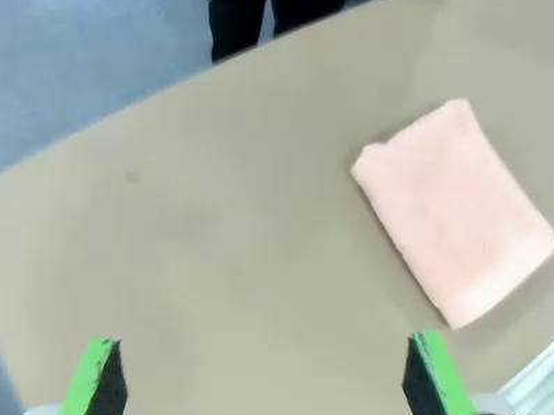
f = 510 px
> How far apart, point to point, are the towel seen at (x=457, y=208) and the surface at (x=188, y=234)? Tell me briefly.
Around 13.5 inches.
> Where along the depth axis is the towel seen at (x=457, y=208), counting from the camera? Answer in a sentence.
It's about 24.4 inches away.
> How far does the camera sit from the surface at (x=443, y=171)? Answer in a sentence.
I'd estimate 24.9 inches.
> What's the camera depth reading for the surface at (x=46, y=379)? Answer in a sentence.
Its depth is about 21.8 inches.
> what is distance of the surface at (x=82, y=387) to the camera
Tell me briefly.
Roughly 4.8 inches.
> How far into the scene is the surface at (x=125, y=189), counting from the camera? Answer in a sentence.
The camera is 25.3 inches from the surface at (x=125, y=189).
